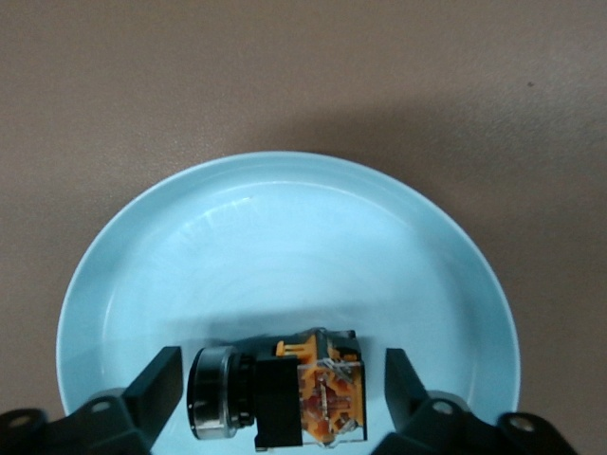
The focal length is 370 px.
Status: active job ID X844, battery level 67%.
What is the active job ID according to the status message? X844
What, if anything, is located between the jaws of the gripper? A black and orange component with a clear casing is between the open jaws, which do not appear to be gripping it.
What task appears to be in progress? Picking up or placing a component on a plate
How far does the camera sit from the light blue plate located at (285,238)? 147 millimeters
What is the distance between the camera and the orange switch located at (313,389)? 137 millimeters
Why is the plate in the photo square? The plate is not square; it is round.
